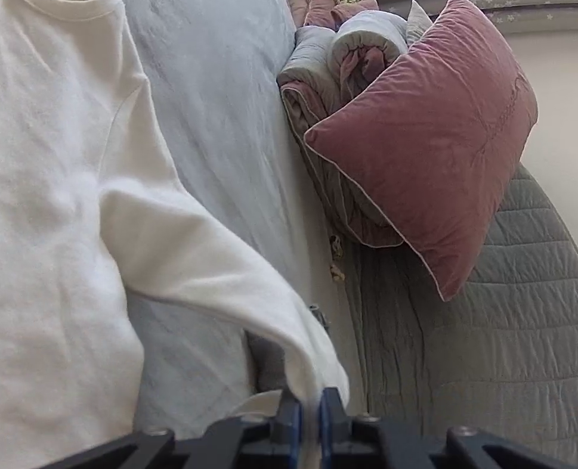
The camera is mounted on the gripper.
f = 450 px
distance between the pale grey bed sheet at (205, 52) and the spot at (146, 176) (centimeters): 27.0
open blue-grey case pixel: Not in this picture.
